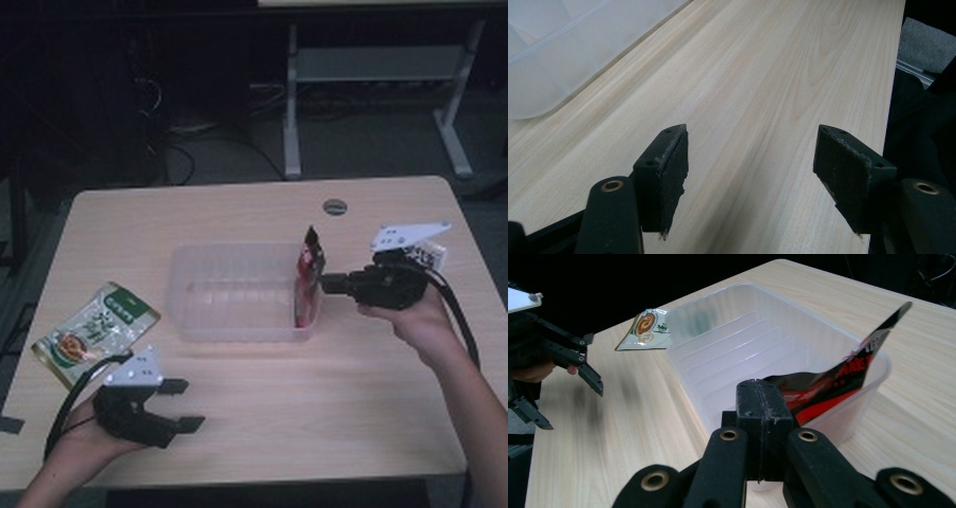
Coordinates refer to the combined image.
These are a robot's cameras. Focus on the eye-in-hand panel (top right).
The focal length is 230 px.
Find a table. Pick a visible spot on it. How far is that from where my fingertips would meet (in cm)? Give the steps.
Where the fingertips would meet: pixel (751, 142), depth ≈ 11.4 cm
Table: pixel (762, 79), depth ≈ 19.2 cm
Forward = object depth − fingertip depth = 19.2 − 11.4 = 7.8 cm
Right of the fingertips ≈ 1.6 cm
Down from the fingertips ≈ -4.7 cm
Distance = √(forward² + right² + down²) = √(7.8² + 1.6² + (-4.7)²) = 9.2 cm
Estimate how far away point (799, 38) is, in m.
0.225
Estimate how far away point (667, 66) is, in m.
0.187
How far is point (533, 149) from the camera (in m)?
0.141
